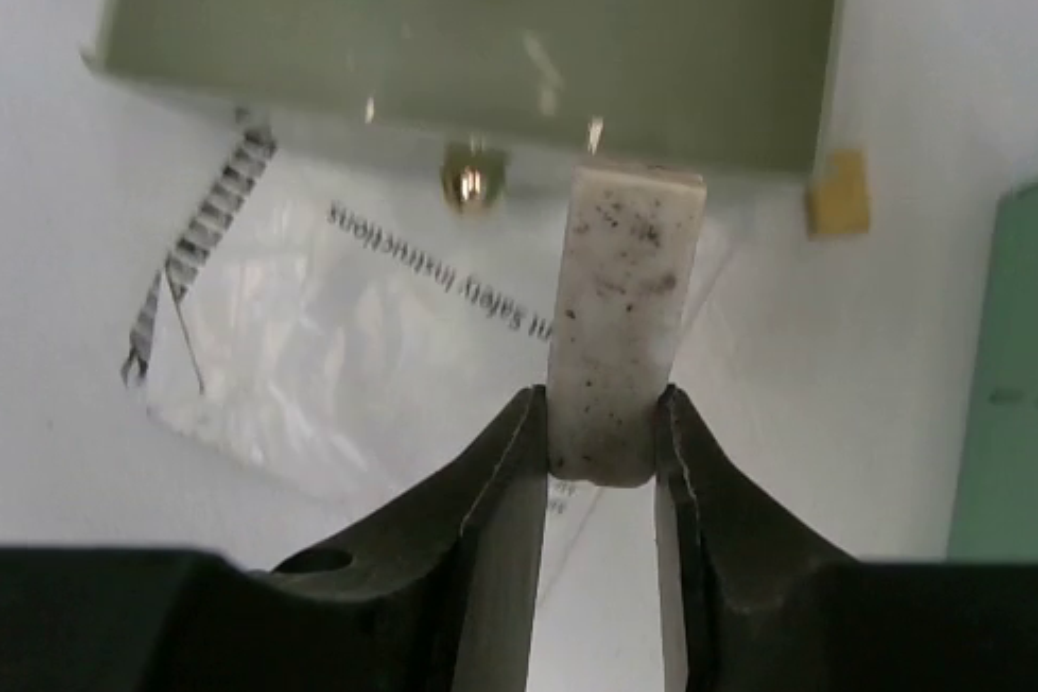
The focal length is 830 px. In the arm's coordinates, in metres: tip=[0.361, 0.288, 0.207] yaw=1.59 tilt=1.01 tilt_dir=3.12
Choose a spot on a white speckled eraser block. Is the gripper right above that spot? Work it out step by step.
White speckled eraser block: pixel (625, 313)
Going straight down, the gripper lands at: (604, 406)
Gap right in the image ~ 0.003 m
Gap up in the image ~ 0.016 m
Image right, in the arm's axes = (cos(yaw), sin(yaw)) = (cos(1.59), sin(1.59)) = (-0.019, 1.000)
Image up, in the arm's axes = (-sin(yaw), cos(yaw)) = (-1.000, -0.019)
Move = gap right * image right + gap up * image up = 0.003 * (-0.019, 1.000) + 0.016 * (-1.000, -0.019) = (-0.016, 0.003) m
Goal = tip + move = (0.361, 0.288) + (-0.016, 0.003) = (0.345, 0.291) m
Distance to move = sqrt((-0.016)**2 + 0.003**2) = 0.016 m
Lined up (within 0.02 m)? 0.016 < 0.02, so yes
